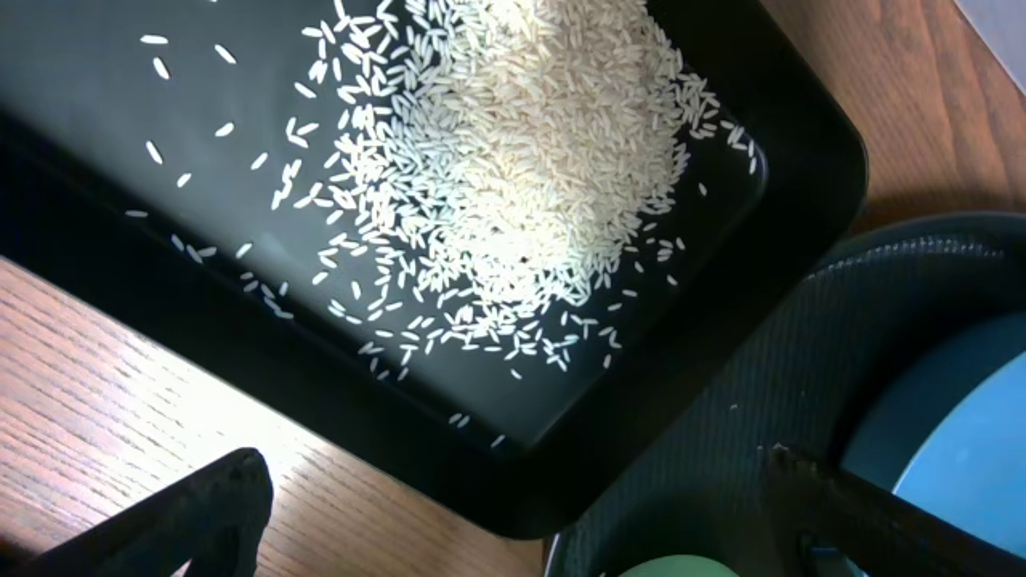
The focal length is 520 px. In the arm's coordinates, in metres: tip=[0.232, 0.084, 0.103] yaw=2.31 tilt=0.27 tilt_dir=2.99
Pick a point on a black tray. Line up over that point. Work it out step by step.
Black tray: pixel (87, 103)
Where the gripper would land: (455, 296)
Offset right in the image ≈ -0.111 m
Offset up in the image ≈ 0.068 m
Image right, in the arm's axes = (cos(yaw), sin(yaw)) = (cos(2.31), sin(2.31)) = (-0.674, 0.739)
Image up, in the arm's axes = (-sin(yaw), cos(yaw)) = (-0.739, -0.674)
Move = offset right × image right + offset up × image up = -0.111 × (-0.674, 0.739) + 0.068 × (-0.739, -0.674) = (0.025, -0.128) m
Target = tip + move = (0.232, 0.084) + (0.025, -0.128) = (0.257, -0.044) m
Distance to move = √(0.025² + (-0.128)²) = 0.130 m
Lined up to begin with (within 0.02 m)? 0.130 ≥ 0.02, so no
